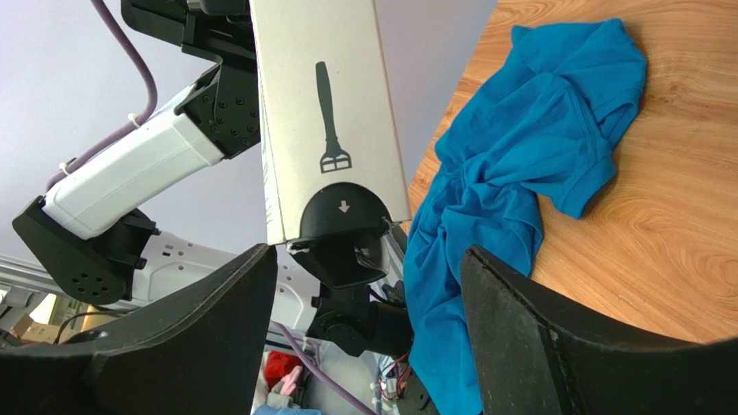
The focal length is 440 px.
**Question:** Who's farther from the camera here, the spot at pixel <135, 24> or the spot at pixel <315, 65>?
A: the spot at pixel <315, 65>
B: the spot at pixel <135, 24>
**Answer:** B

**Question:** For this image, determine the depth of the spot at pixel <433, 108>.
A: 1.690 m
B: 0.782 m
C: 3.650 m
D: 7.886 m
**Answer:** B

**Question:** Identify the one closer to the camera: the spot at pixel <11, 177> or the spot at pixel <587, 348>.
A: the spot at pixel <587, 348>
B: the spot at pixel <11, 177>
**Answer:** A

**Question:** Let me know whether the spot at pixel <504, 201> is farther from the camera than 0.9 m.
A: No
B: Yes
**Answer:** A

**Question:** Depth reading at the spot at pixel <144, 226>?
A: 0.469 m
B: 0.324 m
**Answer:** A

